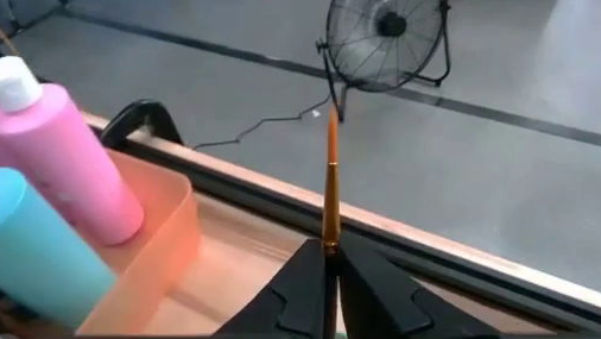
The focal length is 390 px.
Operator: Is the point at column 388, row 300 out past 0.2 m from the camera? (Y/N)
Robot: N
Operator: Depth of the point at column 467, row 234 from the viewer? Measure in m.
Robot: 1.29 m
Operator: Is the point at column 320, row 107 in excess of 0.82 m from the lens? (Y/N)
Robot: Y
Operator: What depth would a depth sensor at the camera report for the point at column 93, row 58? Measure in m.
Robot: 2.20 m
